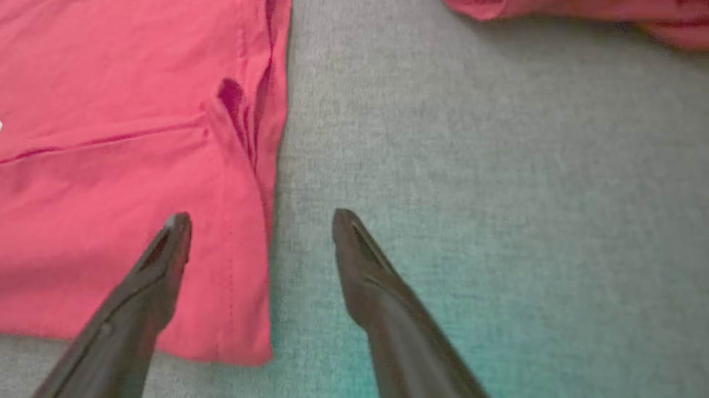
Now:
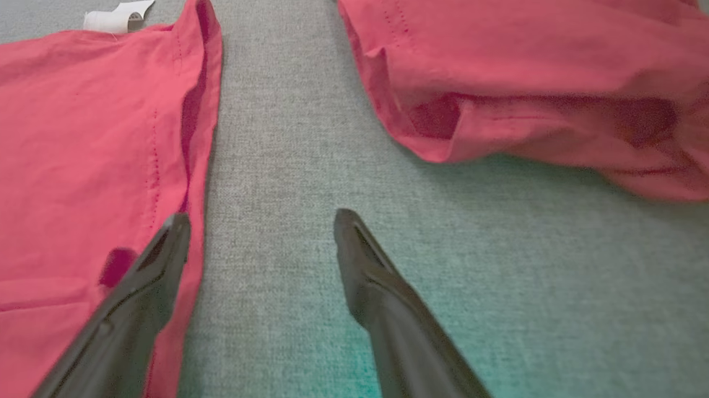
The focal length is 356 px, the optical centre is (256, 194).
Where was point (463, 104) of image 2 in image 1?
out of view
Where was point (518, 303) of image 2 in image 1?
[557, 129]
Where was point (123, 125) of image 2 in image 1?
[211, 13]
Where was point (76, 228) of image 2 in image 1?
[180, 90]
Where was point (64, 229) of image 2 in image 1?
[171, 91]
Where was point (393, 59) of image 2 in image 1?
out of view
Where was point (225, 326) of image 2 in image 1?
[306, 150]
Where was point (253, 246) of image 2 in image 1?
[327, 95]
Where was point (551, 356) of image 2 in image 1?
[584, 166]
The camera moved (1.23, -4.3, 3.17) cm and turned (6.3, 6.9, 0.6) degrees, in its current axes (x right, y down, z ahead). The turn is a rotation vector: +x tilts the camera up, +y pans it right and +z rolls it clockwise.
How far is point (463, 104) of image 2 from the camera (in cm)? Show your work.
In image 1: out of view, so can't triangulate
Estimated depth ≈ 11.6 cm
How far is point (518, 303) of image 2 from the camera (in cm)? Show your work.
In image 1: (557, 129)
Lens distortion: too large to triangulate
Estimated depth ≈ 10.6 cm
